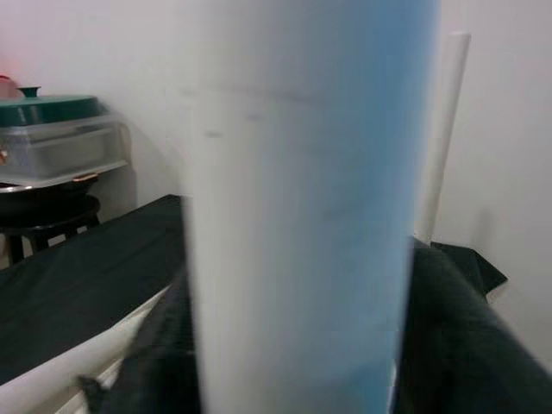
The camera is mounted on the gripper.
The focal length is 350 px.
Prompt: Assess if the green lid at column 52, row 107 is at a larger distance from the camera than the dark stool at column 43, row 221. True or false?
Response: False.

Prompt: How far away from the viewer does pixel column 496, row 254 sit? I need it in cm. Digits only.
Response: 71.5

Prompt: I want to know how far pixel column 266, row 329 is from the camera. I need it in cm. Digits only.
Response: 6.3

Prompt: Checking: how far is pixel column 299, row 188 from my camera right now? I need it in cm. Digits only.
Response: 5.6

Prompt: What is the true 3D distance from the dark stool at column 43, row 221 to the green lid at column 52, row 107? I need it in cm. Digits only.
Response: 31.3

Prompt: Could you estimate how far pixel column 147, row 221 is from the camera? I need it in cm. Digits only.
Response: 86.8

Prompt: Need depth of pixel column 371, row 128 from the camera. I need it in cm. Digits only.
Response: 5.5

